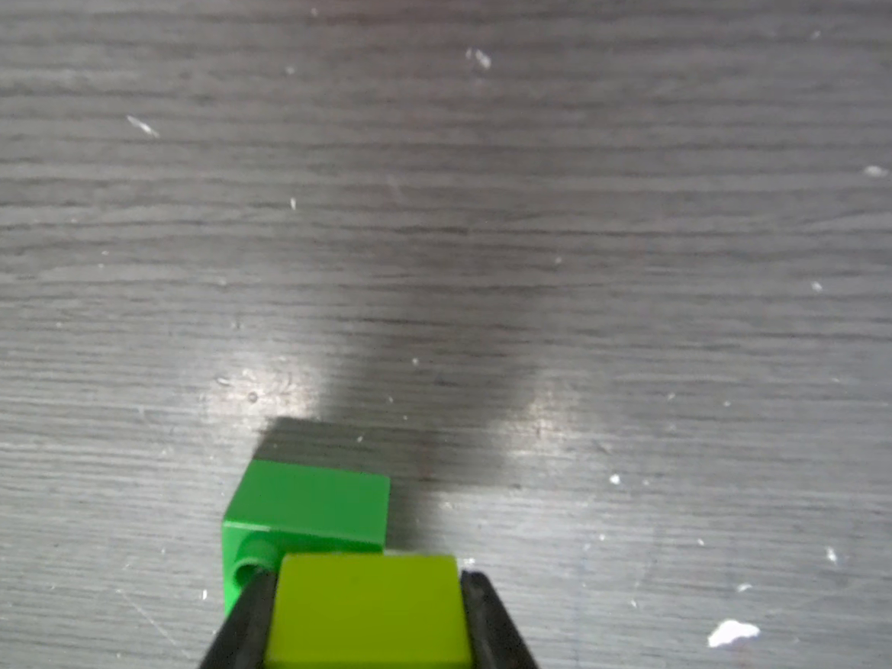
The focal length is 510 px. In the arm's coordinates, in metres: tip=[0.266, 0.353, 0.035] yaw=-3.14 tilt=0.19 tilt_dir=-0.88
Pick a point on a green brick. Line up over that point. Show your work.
Green brick: pixel (309, 506)
Spot straight below the gripper: (387, 598)
Error right in the image ≈ -0.017 m
Error up in the image ≈ 0.010 m
Image right, in the arm's axes = (cos(yaw), sin(yaw)) = (cos(-3.14), sin(-3.14)) = (-1.000, -0.002)
Image up, in the arm's axes = (-sin(yaw), cos(yaw)) = (0.002, -1.000)
Move = error right × image right + error up × image up = -0.017 × (-1.000, -0.002) + 0.010 × (0.002, -1.000) = (0.017, -0.010) m
Goal = tip + move = (0.266, 0.353) + (0.017, -0.010) = (0.283, 0.343) m
Distance to move = √(0.017² + (-0.010)²) = 0.01972 m
Already lined up (within 0.02 m)? 0.01972 < 0.02, so yes
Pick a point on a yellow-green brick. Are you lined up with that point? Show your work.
Yellow-green brick: pixel (366, 617)
Spot straight below the gripper: (387, 598)
Error right in the image ≈ -0.001 m
Error up in the image ≈ 0.010 m, ignoring height (the point only appears below the landing spot because of the viewpoint)
Image right, in the arm's axes = (cos(yaw), sin(yaw)) = (cos(-3.14), sin(-3.14)) = (-1.000, -0.002)
Image up, in the arm's axes = (-sin(yaw), cos(yaw)) = (0.002, -1.000)
Move = error right × image right + error up × image up = -0.001 × (-1.000, -0.002) + 0.010 × (0.002, -1.000) = (0.001, -0.010) m
Goal = tip + move = (0.266, 0.353) + (0.001, -0.010) = (0.267, 0.343) m
Distance to move = √(0.001² + (-0.010)²) = 0.010 m
Lined up (within 0.02 m)? 0.010 < 0.02, so yes
